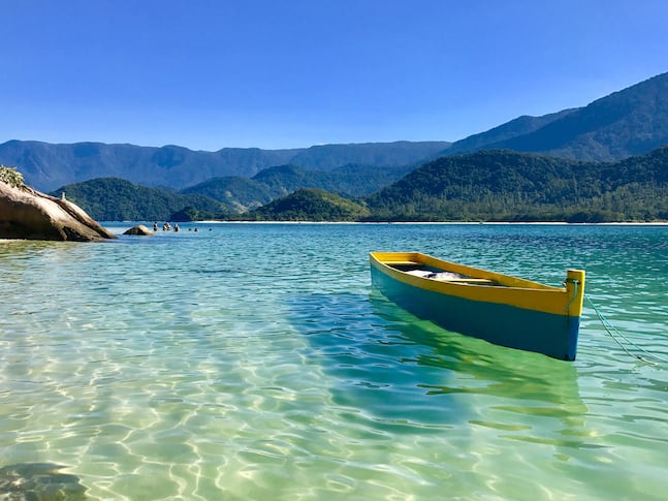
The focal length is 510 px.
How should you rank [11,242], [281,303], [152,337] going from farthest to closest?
[11,242] > [281,303] > [152,337]

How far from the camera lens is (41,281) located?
19308 millimetres

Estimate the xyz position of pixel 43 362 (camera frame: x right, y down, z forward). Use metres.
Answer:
(-5.22, 2.01, 8.98)

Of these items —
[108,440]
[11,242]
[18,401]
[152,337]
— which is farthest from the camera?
[11,242]

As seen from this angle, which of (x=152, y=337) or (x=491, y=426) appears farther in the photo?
(x=152, y=337)

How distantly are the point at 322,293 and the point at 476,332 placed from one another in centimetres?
837

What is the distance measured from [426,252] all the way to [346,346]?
35029 mm

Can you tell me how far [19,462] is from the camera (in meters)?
5.24

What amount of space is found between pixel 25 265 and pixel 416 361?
72.4ft

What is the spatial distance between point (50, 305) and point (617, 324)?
15488 mm

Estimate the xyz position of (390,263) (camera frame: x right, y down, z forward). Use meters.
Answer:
(2.16, 0.52, 19.59)

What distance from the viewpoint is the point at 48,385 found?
7.74 metres

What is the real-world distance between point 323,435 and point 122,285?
15126 millimetres

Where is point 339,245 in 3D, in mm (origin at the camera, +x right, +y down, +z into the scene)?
(537, -539, 56163)

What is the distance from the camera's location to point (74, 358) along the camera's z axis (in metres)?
9.21

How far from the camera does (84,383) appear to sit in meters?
7.88

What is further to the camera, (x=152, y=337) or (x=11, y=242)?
(x=11, y=242)

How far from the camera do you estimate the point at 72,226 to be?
4326 centimetres

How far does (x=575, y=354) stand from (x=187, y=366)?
6.93 m

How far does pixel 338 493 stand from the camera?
4817mm

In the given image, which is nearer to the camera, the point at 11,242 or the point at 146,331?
the point at 146,331

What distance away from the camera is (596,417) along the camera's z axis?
6.88 m

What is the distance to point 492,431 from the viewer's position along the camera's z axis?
6329 millimetres
